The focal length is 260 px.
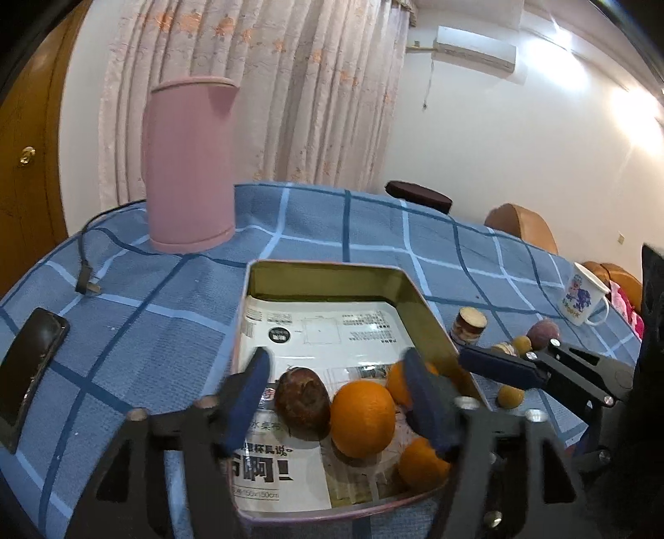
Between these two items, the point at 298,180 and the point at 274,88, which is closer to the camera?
the point at 274,88

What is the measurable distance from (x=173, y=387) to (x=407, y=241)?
1.237 feet

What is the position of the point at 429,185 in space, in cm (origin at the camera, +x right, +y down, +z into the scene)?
(97.2, -102.6, 234.0)

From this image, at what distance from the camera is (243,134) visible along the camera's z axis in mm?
968

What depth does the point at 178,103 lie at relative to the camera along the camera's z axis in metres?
0.19

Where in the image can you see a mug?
(585,299)

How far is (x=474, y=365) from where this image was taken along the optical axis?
13.5 cm

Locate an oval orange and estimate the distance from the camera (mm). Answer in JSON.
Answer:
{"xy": [419, 464], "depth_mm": 107}

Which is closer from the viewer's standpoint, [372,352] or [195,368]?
[195,368]

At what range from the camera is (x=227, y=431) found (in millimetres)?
60

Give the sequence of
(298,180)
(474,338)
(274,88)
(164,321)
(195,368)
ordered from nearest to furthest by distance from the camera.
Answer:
(195,368), (164,321), (474,338), (274,88), (298,180)

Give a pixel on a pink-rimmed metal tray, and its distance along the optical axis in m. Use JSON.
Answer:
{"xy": [323, 270], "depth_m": 0.236}

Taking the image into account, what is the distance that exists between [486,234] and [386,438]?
465 mm

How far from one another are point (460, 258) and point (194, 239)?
417mm

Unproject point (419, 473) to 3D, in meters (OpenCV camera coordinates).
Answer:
(0.046, 0.101, 0.105)

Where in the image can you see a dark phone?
(28, 365)

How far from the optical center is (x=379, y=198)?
1.408 ft

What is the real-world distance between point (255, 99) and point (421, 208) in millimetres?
988

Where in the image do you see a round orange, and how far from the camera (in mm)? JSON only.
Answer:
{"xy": [361, 419], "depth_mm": 116}

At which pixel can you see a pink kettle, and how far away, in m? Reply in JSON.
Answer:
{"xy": [188, 166], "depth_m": 0.239}

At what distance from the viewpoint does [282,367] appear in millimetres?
180

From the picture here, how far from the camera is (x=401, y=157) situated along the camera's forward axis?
231.6 cm

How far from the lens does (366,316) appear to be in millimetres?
247
